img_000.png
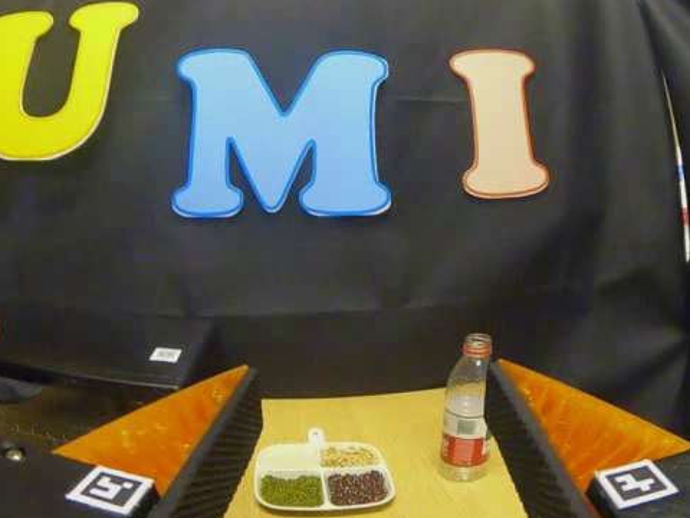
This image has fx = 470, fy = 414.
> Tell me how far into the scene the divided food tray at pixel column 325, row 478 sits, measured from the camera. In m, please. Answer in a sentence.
From where the picture was taken, the divided food tray at pixel column 325, row 478 is about 0.473 m away.
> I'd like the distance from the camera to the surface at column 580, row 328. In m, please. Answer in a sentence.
Looking through the camera, the surface at column 580, row 328 is about 0.761 m away.
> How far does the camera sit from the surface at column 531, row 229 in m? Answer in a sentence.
From where the picture was taken, the surface at column 531, row 229 is about 0.727 m away.
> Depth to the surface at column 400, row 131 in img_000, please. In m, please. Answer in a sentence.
The distance from the camera to the surface at column 400, row 131 in img_000 comes out to 0.674 m.
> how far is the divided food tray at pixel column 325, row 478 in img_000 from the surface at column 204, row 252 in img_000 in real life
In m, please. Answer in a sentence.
As the crow flies, the surface at column 204, row 252 in img_000 to the divided food tray at pixel column 325, row 478 in img_000 is 0.381 m.
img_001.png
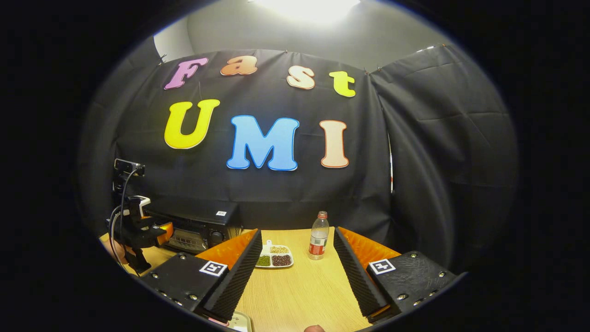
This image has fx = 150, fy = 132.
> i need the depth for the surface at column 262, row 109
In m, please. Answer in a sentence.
Looking through the camera, the surface at column 262, row 109 is about 0.651 m away.
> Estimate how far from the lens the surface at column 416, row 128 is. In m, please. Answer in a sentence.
Relative to the camera, the surface at column 416, row 128 sits at a depth of 0.641 m.
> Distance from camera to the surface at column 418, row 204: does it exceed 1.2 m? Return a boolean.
false
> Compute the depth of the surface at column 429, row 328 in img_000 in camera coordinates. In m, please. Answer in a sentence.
The surface at column 429, row 328 in img_000 appears at a camera distance of 0.709 m.
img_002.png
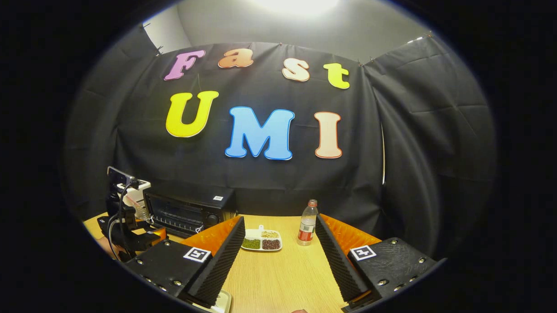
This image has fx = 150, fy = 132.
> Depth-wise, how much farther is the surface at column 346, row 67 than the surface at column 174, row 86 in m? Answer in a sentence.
The distance from the camera to the surface at column 346, row 67 exceeds that to the surface at column 174, row 86 by 0.207 m.
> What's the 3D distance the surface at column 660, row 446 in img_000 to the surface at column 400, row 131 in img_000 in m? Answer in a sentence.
The surface at column 400, row 131 in img_000 lies at a distance from the surface at column 660, row 446 in img_000 of about 0.651 m.
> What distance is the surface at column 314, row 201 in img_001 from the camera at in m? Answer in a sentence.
The depth of the surface at column 314, row 201 in img_001 is 0.695 m.
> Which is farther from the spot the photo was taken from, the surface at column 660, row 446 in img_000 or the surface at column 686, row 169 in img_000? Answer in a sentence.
Between the surface at column 660, row 446 in img_000 and the surface at column 686, row 169 in img_000, the one lying at greater depth is the surface at column 686, row 169 in img_000.
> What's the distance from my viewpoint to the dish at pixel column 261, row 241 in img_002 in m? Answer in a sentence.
The camera is separated from the dish at pixel column 261, row 241 in img_002 by 0.435 m.
